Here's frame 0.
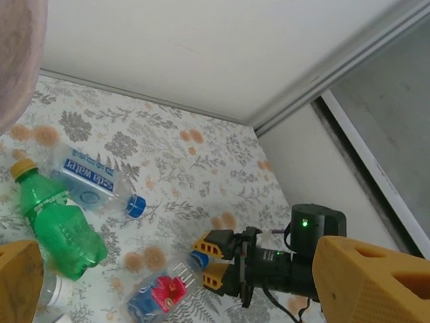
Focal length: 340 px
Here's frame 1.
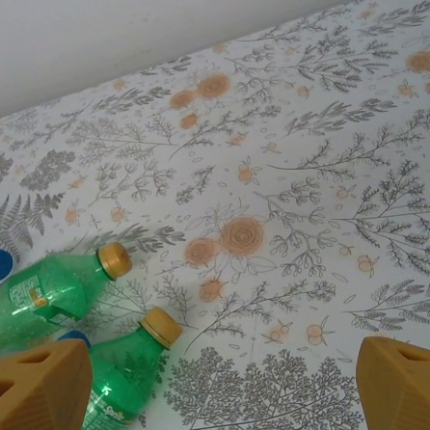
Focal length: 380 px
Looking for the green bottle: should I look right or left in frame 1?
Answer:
Left
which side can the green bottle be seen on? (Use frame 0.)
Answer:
Left
